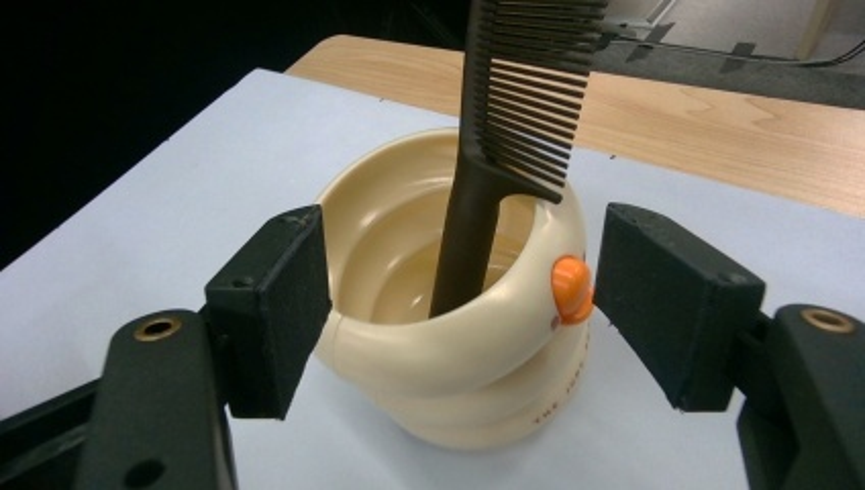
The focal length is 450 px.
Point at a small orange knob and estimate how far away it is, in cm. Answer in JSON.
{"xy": [570, 288], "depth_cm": 12.3}
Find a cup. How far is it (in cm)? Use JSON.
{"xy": [460, 358], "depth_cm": 12.3}
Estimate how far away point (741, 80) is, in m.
1.21
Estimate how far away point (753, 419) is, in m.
0.07
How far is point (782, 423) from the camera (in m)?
0.07
